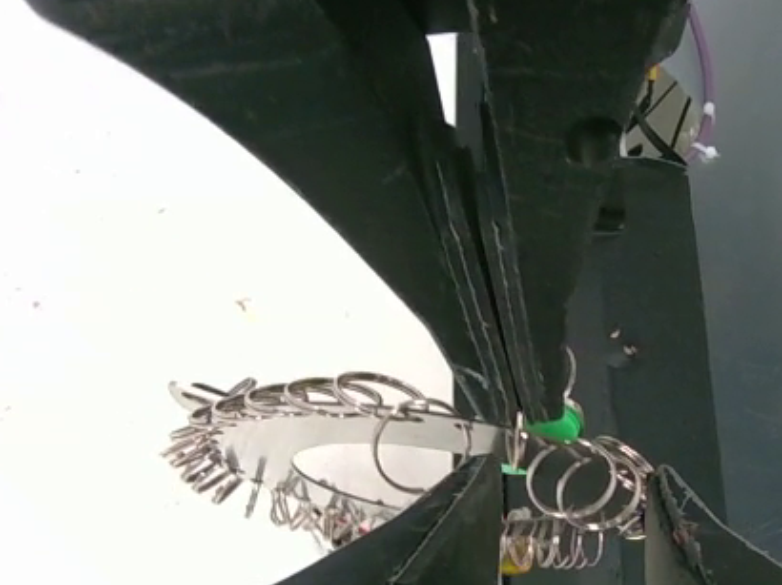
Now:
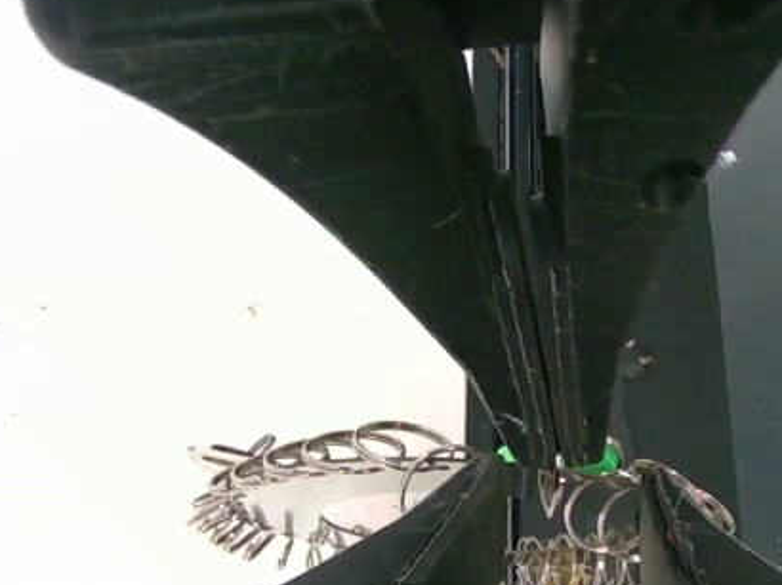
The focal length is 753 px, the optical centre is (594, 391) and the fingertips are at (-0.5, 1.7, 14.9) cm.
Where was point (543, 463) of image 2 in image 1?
[507, 420]
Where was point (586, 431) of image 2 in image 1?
[543, 386]
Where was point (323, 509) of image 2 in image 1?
[295, 456]
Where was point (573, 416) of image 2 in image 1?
[529, 371]
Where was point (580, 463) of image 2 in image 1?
[540, 420]
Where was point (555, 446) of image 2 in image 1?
[516, 403]
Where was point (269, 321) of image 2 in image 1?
[260, 314]
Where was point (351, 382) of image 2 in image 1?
[337, 356]
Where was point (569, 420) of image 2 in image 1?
[526, 375]
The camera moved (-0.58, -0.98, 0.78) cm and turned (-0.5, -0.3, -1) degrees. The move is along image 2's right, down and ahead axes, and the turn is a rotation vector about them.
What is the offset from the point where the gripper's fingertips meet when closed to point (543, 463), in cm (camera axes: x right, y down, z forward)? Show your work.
Match in image 1: (507, 420)
Lens distortion: small
Without the rotation = (507, 420) rotated by (0.5, 0.3, 1) degrees = (511, 412)
Parallax in y = 412 - 463 = -51 px
Pixels from centre = 412 - 391 = 21 px
Depth = (focal length * move down - pixels from centre * move ahead) / parallax = (753 * (-0.98) - 21 * 0.78) / (-51) = (-737.94 - 16.38) / (-51) = -754.32 / (-51) = 14.8 cm
Right of the camera = (x - centre x) * depth / focal length = (543 - 594) * 14.8 / 753 = -1.0 cm
Down from the camera = (y - centre y) * depth / focal length = (463 - 391) * 14.8 / 753 = 1.4 cm
From the fingertips = (right, down, depth) - fingertips = (-1.0, 1.4, 14.8) - (-0.5, 1.7, 14.9) = (-0.5, -0.3, -0.1) cm
Is that point where the fingertips would close? yes
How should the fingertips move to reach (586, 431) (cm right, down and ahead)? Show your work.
Match in image 1: (543, 386)
Lens distortion: small
Without the rotation = (543, 386) rotated by (0.5, 0.3, 1) degrees = (547, 379)
Parallax in y = 379 - 431 = -52 px
Pixels from centre = 379 - 391 = -12 px
Depth = (focal length * move down - pixels from centre * move ahead) / parallax = (753 * (-0.98) - (-12) * 0.78) / (-52) = (-737.94 - (-9.36)) / (-52) = -728.58 / (-52) = 14.0 cm
Right of the camera = (x - centre x) * depth / focal length = (586 - 594) * 14.0 / 753 = -0.1 cm
Down from the camera = (y - centre y) * depth / focal length = (431 - 391) * 14.0 / 753 = 0.7 cm
From the fingertips = (right, down, depth) - fingertips = (-0.1, 0.7, 14.0) - (-0.5, 1.7, 14.9) = (0.4, -1.0, -0.9) cm
Is that point where the fingertips would close? maybe
